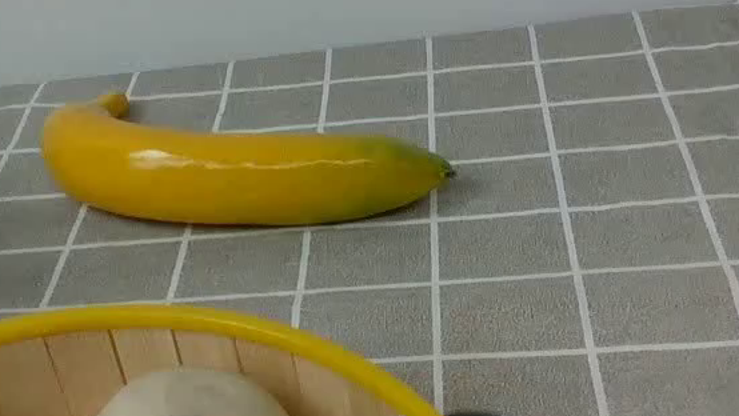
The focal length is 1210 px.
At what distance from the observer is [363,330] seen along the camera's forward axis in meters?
0.419

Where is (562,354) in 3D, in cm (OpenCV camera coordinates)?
(6.1, 4.7, 39.4)

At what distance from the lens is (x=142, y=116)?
57.9 cm

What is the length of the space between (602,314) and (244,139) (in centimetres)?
15.7

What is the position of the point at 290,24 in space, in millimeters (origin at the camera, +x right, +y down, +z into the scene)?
(-40, -93, 611)

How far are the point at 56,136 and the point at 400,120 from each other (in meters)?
0.151

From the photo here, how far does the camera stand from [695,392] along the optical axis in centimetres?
37.1

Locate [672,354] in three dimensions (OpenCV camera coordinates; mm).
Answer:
(94, 46, 388)

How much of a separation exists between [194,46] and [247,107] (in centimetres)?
6.7

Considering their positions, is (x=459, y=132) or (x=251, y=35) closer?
(x=459, y=132)

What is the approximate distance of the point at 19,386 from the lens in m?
0.354

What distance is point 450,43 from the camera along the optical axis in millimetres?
602

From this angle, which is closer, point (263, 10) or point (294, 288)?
point (294, 288)

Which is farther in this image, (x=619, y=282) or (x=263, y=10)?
(x=263, y=10)

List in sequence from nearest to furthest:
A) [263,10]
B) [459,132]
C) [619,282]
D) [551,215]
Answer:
1. [619,282]
2. [551,215]
3. [459,132]
4. [263,10]

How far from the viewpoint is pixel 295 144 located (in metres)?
0.469

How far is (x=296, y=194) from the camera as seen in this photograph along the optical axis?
464mm

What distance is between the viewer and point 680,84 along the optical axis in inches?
20.92

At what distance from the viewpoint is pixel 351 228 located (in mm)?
474

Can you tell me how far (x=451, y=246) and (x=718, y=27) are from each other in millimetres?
203

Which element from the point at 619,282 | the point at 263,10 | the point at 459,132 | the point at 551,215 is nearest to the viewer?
the point at 619,282

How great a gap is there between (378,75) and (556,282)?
0.192m

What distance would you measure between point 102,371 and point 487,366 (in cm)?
12.4
